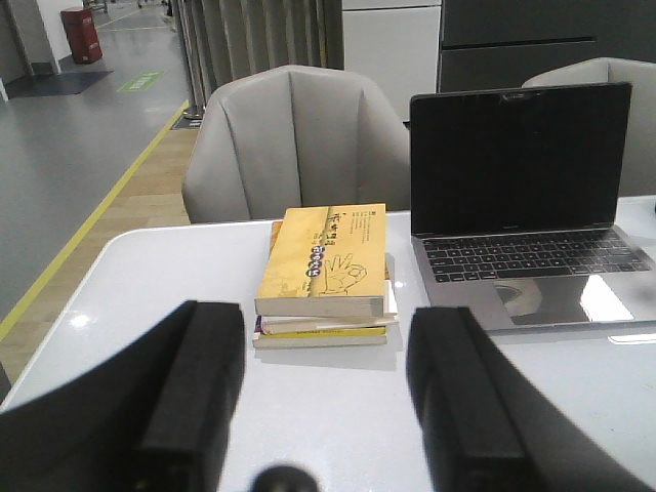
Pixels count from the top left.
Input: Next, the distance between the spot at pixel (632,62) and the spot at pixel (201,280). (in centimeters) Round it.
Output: 91 cm
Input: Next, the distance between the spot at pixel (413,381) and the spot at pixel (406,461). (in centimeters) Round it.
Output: 39 cm
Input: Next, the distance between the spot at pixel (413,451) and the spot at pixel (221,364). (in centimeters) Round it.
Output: 42 cm
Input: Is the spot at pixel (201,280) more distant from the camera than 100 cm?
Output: No
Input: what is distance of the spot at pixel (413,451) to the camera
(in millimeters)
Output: 457 mm
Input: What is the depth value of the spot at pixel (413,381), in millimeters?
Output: 103 mm
